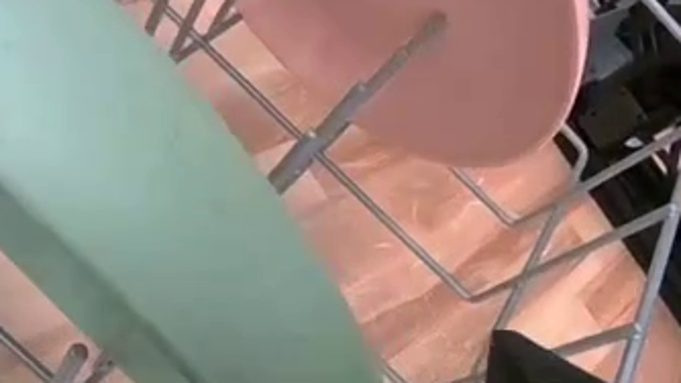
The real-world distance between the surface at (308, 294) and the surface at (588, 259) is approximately 458 mm.
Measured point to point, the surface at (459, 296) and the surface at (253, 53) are 193 mm apart.
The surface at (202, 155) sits 63 mm from the camera.
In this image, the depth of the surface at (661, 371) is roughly 471 mm.
